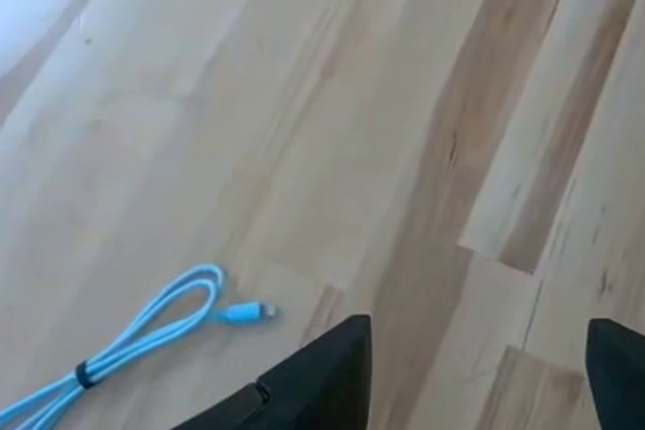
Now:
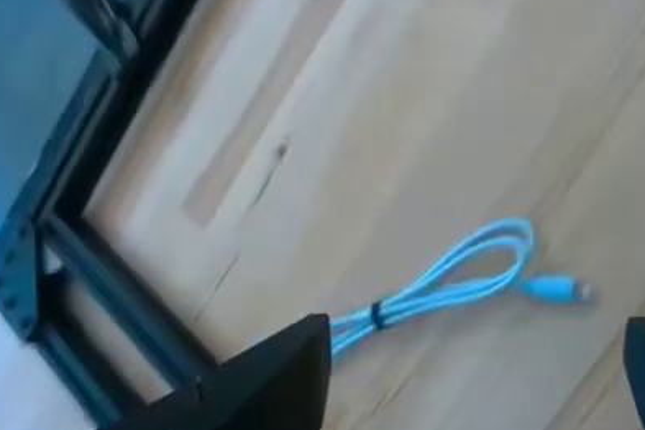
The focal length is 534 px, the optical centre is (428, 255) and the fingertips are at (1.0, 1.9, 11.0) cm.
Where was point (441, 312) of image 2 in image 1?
[149, 356]
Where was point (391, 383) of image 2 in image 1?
out of view
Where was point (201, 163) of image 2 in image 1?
out of view
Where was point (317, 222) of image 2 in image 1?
[5, 303]
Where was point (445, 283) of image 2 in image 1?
[149, 329]
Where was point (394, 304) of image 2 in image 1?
[102, 359]
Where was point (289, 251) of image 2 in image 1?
out of view
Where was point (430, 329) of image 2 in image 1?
[137, 376]
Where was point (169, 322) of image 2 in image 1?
out of view
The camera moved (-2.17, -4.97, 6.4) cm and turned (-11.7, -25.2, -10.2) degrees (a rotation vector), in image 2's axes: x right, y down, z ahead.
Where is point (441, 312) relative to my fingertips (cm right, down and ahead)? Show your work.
Match in image 1: (149, 356)
Lens distortion: small
Corrected for the turn = (149, 356) rotated by (11.7, 25.2, 10.2) degrees = (404, 214)
Parallax in y = 214 - 312 = -98 px
Pixels from centre = 214 - 255 = -41 px
Depth = (focal length * move down - pixels from centre * move ahead) / parallax = (534 * (-4.97) - (-41) * 6.4) / (-98) = (-2653.98 - (-262.4)) / (-98) = -2391.58 / (-98) = 24.4 cm
Right of the camera = (x - centre x) * depth / focal length = (441 - 428) * 24.4 / 534 = 0.6 cm
Down from the camera = (y - centre y) * depth / focal length = (312 - 255) * 24.4 / 534 = 2.6 cm
From the fingertips = (right, down, depth) - fingertips = (0.6, 2.6, 24.4) - (1.0, 1.9, 11.0) = (-0.4, 0.7, 13.4) cm
Would the fingertips close on that exact spot? no
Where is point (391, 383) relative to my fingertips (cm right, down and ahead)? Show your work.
Match in image 1: out of view, so can't triangulate
Estimated depth ≈ 25.8 cm
Right of the camera = (x - centre x) * depth / focal length = (391 - 428) * 25.8 / 534 = -1.8 cm
Down from the camera = (y - centre y) * depth / focal length = (383 - 255) * 25.8 / 534 = 6.2 cm
From the fingertips = (right, down, depth) - fingertips = (-1.8, 6.2, 25.8) - (1.0, 1.9, 11.0) = (-2.8, 4.3, 14.8) cm
Would the fingertips close on that exact spot? no
